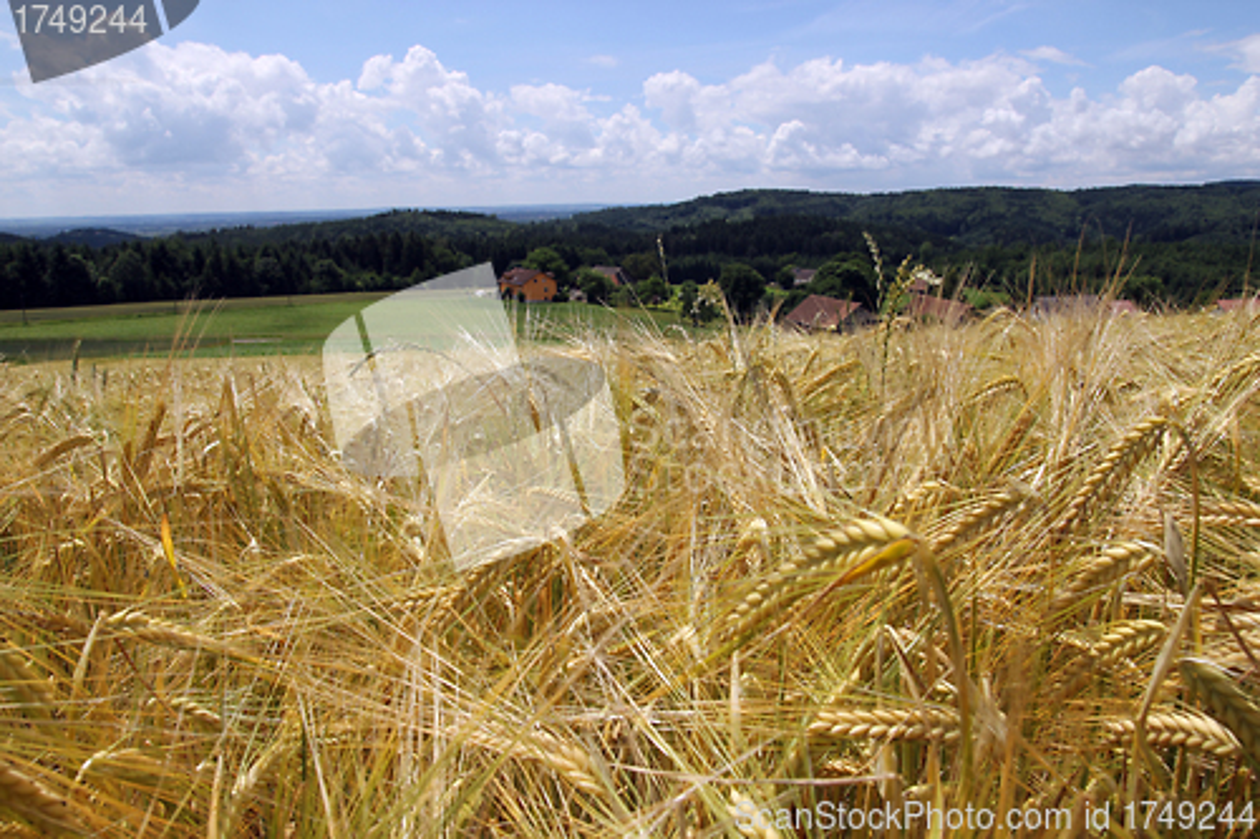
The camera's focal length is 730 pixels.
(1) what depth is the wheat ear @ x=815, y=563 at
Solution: 27.8 cm
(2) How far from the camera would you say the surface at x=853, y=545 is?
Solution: 27.4 cm
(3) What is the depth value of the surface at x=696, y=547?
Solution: 38.4 cm
